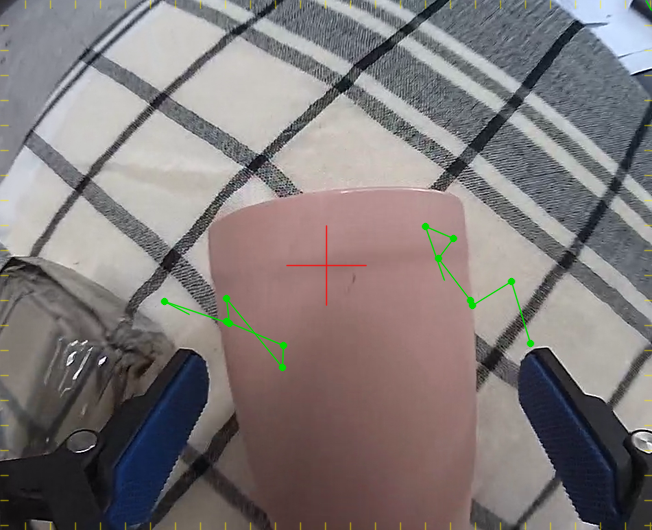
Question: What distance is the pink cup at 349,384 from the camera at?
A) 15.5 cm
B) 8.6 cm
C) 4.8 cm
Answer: B

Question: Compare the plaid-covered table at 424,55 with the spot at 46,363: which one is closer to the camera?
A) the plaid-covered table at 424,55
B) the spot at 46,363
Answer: B

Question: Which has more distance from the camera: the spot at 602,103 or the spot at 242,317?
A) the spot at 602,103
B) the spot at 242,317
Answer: A

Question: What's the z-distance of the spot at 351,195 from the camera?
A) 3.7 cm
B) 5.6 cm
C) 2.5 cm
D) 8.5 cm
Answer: D

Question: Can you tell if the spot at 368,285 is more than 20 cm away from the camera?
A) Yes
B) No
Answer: B

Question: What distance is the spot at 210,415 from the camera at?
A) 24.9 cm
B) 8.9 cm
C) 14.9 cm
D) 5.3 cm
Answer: C

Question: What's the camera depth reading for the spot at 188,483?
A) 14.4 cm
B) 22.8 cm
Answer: A

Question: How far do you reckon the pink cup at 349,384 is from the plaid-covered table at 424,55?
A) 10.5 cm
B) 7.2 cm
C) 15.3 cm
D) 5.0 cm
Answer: C

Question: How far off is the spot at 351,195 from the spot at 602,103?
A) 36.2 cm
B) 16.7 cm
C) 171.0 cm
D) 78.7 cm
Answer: B

